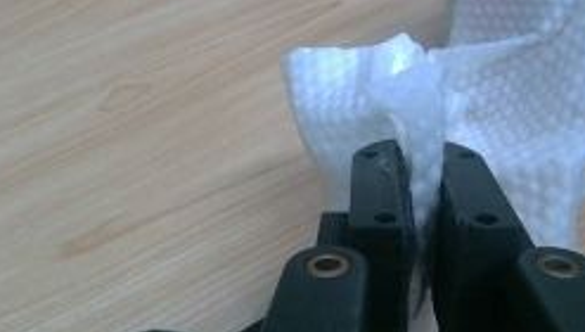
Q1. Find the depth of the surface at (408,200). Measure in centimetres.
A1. about 8.7 cm

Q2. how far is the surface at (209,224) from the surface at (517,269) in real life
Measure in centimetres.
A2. about 12.1 cm

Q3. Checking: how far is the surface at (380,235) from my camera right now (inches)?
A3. about 3.0 in

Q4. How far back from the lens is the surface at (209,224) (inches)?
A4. about 6.8 in

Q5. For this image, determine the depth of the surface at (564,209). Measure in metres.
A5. about 0.093 m

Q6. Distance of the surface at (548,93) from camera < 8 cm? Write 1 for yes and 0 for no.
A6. 0

